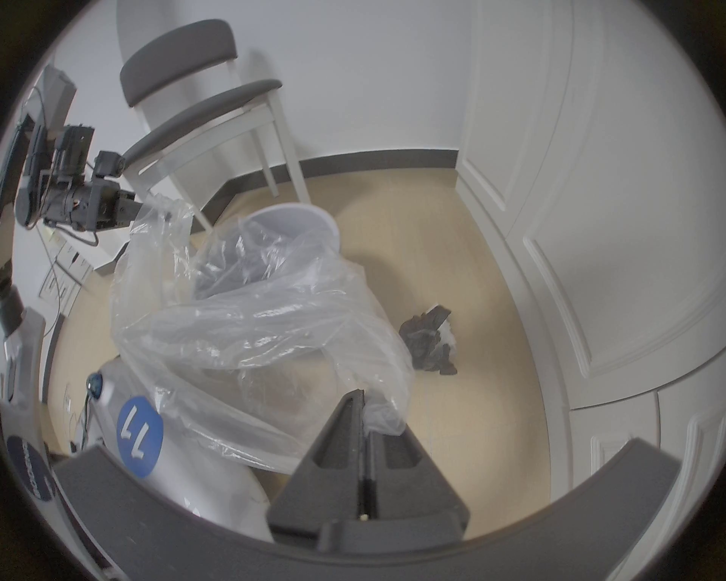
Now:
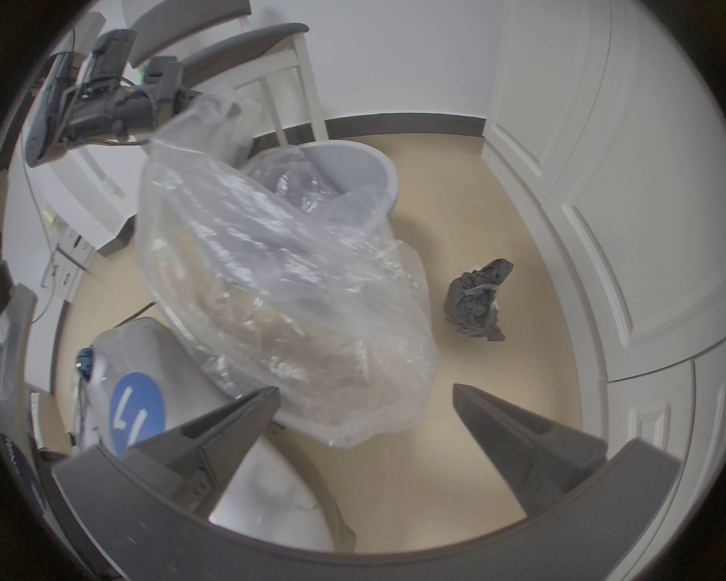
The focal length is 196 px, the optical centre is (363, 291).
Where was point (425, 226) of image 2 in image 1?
[393, 264]
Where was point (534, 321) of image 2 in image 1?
[496, 351]
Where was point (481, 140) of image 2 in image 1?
[455, 173]
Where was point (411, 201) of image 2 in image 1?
[383, 240]
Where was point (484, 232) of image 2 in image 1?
[450, 266]
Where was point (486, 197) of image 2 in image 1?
[455, 231]
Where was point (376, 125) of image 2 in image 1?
[357, 162]
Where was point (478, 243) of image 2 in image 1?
[443, 278]
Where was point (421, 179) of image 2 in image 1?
[394, 216]
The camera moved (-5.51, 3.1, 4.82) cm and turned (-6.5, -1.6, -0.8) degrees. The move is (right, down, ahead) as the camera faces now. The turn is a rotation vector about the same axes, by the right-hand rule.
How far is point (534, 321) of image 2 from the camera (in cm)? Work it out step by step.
Same point in image 1: (496, 351)
Lens distortion: too large to triangulate
Depth ~ 32.0 cm
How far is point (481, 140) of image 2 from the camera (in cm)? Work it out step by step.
Same point in image 1: (455, 173)
Lens distortion: too large to triangulate
Depth ~ 66.0 cm
